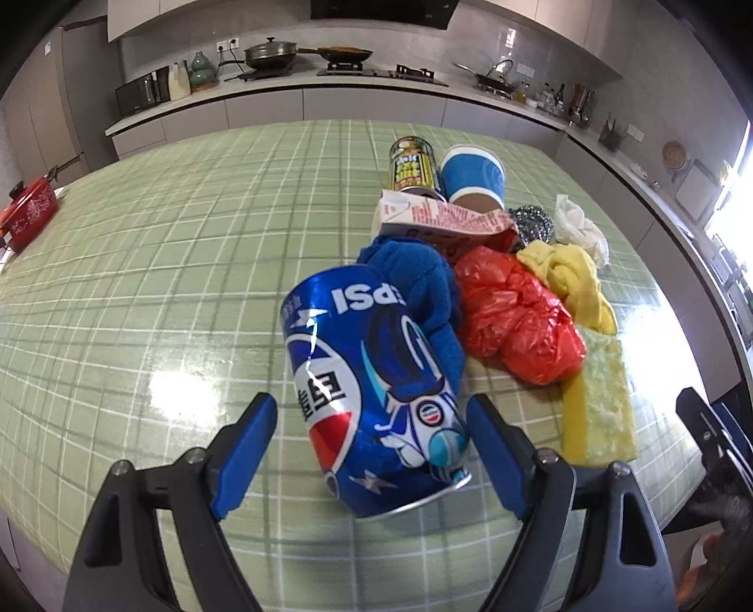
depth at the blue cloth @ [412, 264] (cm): 15.1
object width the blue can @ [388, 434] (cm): 5.7
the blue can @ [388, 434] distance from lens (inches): 3.6
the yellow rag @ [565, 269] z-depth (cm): 17.4
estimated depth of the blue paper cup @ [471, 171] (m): 0.223
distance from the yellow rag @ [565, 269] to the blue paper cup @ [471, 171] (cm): 12.0
